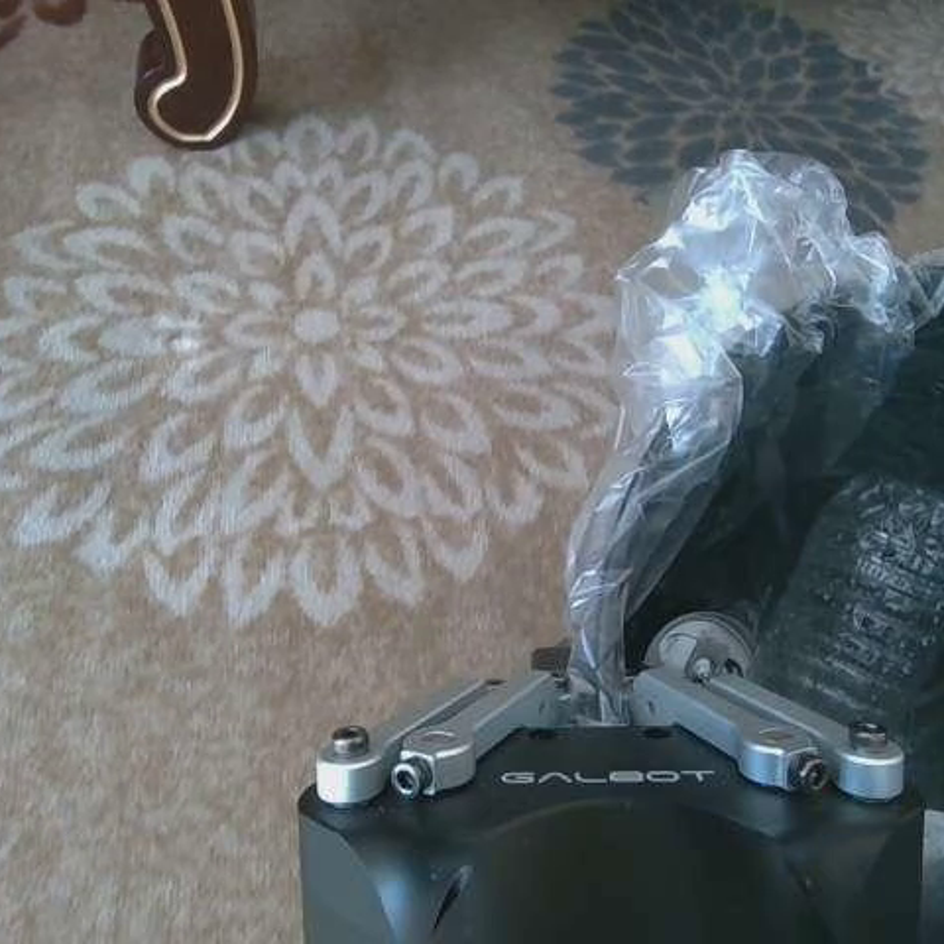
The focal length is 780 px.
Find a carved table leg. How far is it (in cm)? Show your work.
Position in the image: (195, 63)
Edges: (138, 73), (254, 73)
Size in the image = 254 - 138 = 116 px
Actual size ≈ 8.6 cm
Distance = focal length × actual size / size in the image = 780 × 8.6 / 116 = 57.8 cm
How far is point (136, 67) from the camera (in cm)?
65.2
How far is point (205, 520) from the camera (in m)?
0.474
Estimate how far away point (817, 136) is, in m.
0.748
